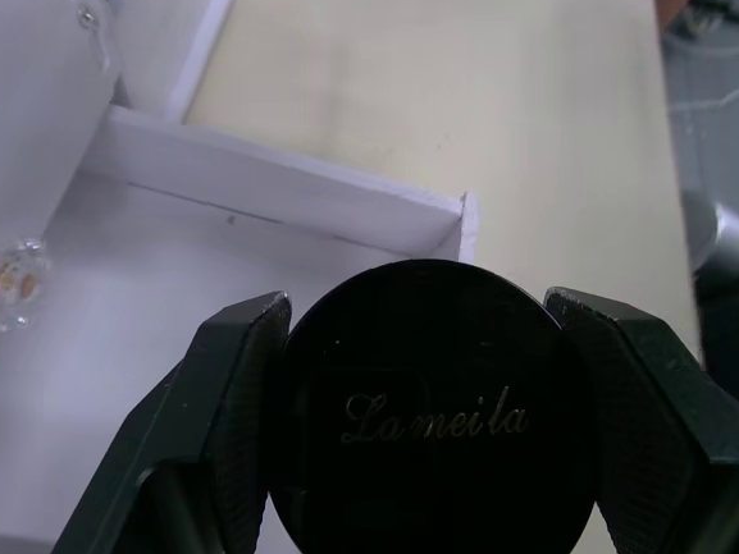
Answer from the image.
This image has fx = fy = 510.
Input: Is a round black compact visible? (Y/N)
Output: Y
